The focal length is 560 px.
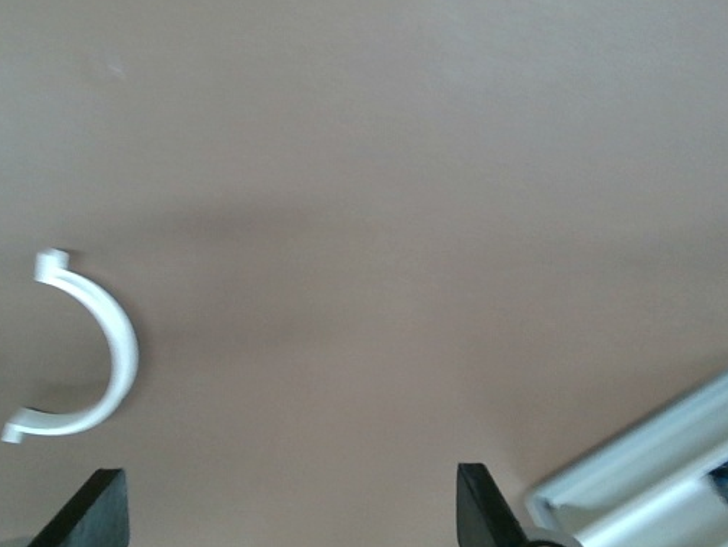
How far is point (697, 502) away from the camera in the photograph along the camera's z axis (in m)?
0.485

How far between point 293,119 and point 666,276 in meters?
0.364

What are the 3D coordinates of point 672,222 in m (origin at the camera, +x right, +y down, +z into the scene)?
(0.273, -0.045, 0.509)

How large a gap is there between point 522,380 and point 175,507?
0.376 m

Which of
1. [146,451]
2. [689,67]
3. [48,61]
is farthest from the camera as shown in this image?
[146,451]

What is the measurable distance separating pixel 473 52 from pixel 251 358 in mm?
332

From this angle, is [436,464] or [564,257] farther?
[436,464]

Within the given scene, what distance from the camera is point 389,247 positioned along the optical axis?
1.642 ft

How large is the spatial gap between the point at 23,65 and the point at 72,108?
5.0 centimetres

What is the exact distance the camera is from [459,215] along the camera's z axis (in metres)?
0.495

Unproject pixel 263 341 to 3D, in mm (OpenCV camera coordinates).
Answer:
(-95, 63, 520)

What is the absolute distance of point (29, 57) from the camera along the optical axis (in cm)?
43.7

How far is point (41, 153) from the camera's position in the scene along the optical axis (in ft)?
1.507

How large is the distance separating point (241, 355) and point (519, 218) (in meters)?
0.283

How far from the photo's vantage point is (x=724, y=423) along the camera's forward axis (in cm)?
52.8

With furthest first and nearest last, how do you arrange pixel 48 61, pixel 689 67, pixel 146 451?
pixel 146 451 > pixel 689 67 > pixel 48 61

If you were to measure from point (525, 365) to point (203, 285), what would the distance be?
31.1cm

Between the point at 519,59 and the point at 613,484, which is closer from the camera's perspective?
the point at 519,59

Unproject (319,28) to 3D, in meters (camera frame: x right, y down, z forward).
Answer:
(-0.036, -0.197, 0.444)

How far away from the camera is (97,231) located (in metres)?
0.482

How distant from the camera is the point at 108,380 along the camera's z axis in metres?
0.523

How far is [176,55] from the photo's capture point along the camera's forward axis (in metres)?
0.444

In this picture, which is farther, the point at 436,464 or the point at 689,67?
the point at 436,464
